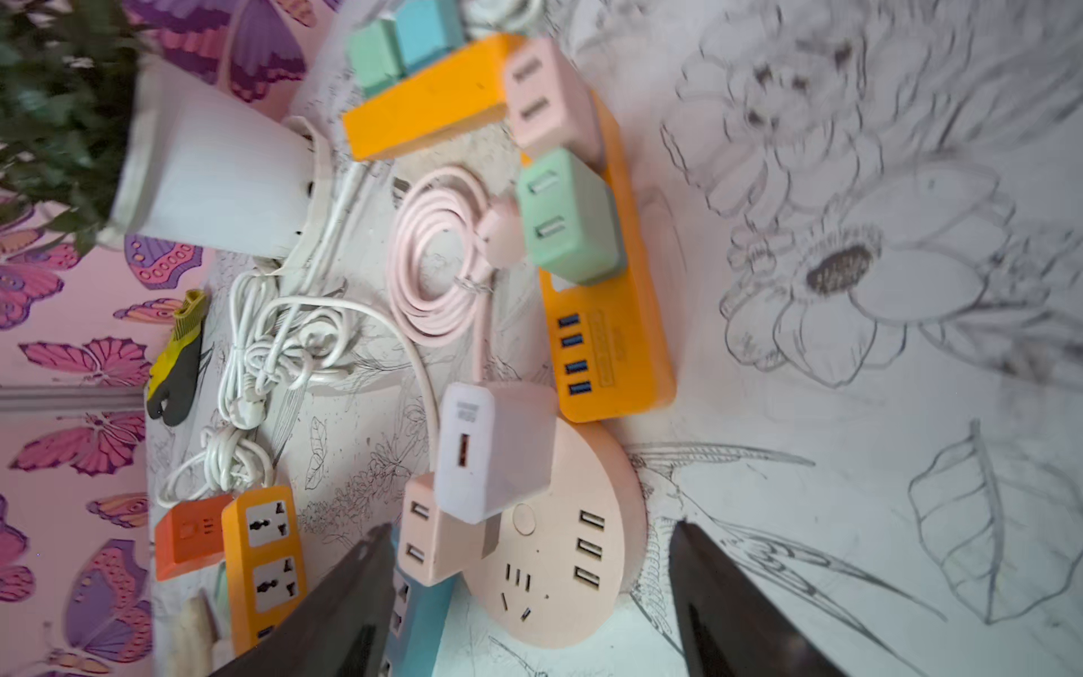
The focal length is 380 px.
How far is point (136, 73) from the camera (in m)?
0.282
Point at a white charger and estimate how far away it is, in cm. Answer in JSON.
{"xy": [498, 419], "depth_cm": 15.3}
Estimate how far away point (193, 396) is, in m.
0.579
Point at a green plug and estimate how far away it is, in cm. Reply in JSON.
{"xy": [566, 198], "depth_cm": 14.2}
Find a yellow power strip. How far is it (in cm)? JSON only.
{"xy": [261, 539], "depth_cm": 34.6}
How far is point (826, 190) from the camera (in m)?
0.160
